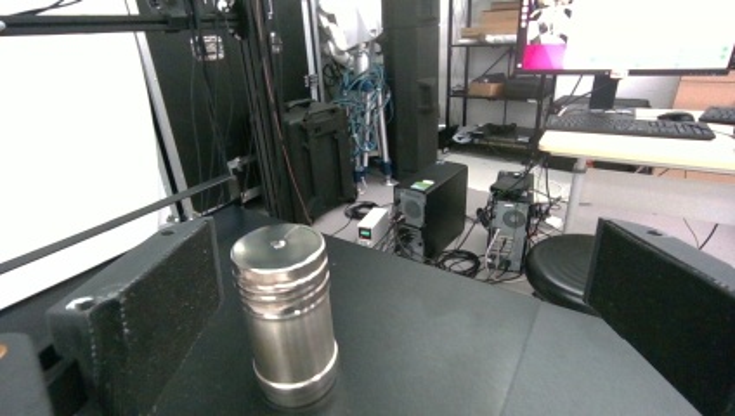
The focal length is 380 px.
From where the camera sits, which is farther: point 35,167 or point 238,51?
point 238,51

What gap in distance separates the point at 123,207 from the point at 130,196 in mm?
51

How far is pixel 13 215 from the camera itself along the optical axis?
4.360 feet

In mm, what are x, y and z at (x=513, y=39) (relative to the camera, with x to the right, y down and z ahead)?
(980, -1121, 2502)

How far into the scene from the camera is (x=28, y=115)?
1.311 meters

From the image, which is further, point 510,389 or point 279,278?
point 510,389

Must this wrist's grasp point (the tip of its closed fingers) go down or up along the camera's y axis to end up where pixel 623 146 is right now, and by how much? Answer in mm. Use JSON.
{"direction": "up", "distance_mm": 174}

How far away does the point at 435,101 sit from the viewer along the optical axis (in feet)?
7.929

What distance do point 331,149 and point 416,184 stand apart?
2.087 feet

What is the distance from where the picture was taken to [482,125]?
307.7 cm

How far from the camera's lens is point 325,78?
2.476m

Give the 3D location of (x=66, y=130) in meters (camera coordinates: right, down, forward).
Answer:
(-1.123, -0.284, 1.396)

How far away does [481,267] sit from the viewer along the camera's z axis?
5.452 feet

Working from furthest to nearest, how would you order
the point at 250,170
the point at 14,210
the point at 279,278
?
the point at 250,170, the point at 14,210, the point at 279,278

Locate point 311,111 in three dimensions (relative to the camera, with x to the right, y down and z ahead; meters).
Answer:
(-0.289, -0.491, 1.947)

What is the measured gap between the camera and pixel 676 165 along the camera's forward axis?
3.114 feet

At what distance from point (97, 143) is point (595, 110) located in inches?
74.39

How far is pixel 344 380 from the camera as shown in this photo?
191 millimetres

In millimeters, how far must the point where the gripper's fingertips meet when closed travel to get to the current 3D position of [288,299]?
65

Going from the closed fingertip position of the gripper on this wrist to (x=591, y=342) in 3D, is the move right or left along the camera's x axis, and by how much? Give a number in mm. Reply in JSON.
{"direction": "right", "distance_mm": 115}

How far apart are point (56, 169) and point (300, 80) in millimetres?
1345

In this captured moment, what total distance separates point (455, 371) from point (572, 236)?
96.6 cm

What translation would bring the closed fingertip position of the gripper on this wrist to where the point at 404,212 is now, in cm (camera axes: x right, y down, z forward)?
(15.4, 1.8, 152.6)

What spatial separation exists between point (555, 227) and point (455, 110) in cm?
168.6

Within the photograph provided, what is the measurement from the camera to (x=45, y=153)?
136.4 cm

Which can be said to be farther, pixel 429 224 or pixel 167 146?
pixel 167 146

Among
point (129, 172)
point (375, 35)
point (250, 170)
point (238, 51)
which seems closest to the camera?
point (129, 172)
